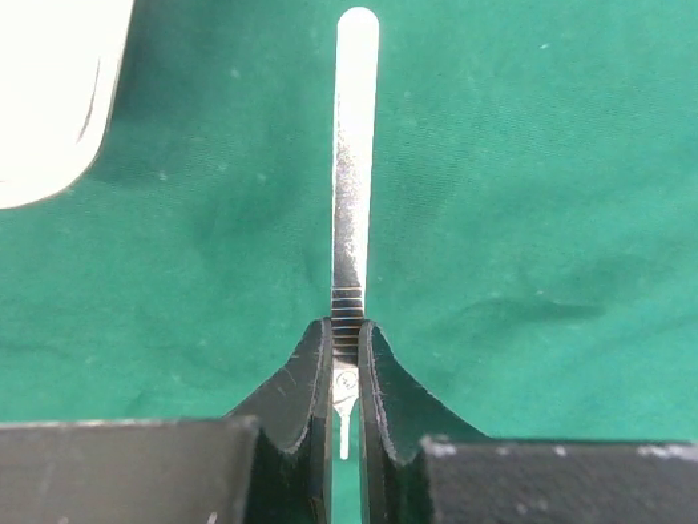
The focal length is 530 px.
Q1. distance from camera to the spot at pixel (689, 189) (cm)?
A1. Somewhere near 18.2 cm.

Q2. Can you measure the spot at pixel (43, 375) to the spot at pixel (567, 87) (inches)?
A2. Around 8.2 in.

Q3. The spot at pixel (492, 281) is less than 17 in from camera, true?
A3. yes

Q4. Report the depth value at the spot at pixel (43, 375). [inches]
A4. Roughly 7.6 in.

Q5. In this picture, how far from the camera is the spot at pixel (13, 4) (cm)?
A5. Estimated at 14.2 cm.

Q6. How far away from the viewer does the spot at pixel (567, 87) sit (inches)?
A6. Its depth is about 6.4 in.

